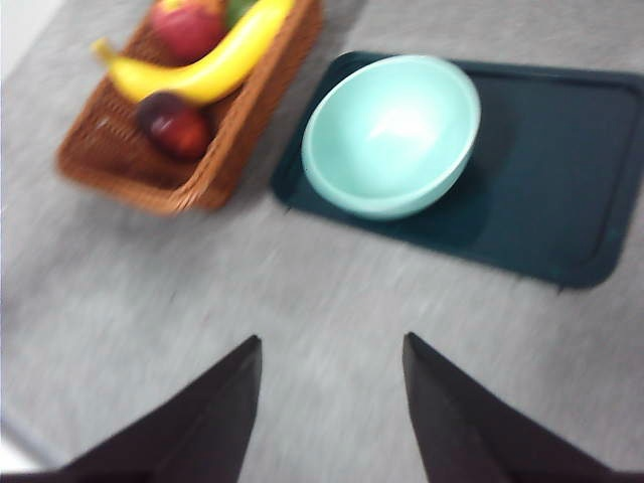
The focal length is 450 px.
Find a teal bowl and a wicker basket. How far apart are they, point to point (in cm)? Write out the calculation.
Teal bowl: at (389, 136), depth ≈ 36.5 cm
Wicker basket: at (106, 155), depth ≈ 45.6 cm
Difference in the image plane ≈ 27.2 cm
Depth difference = 45.6 - 36.5 = 9.1 cm
Distance = √(difference in the image plane² + depth difference²) = √(27.2² + 9.1²) = 28.7 cm
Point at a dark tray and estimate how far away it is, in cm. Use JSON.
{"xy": [537, 206], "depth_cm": 31.1}
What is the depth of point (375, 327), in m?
0.320
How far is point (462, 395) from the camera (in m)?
0.087
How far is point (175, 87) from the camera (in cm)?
42.5
